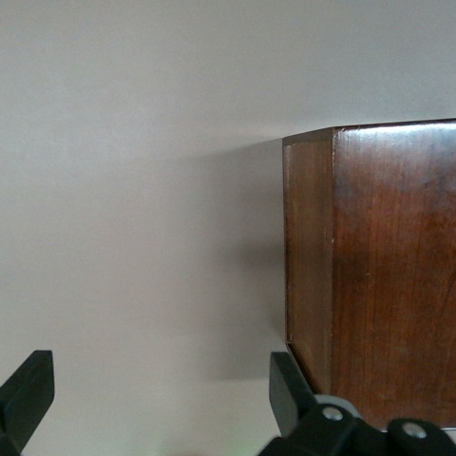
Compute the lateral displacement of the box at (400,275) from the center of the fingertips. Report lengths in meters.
0.236 m to the right
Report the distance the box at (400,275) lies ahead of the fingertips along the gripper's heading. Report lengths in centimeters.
Around 22.0 cm
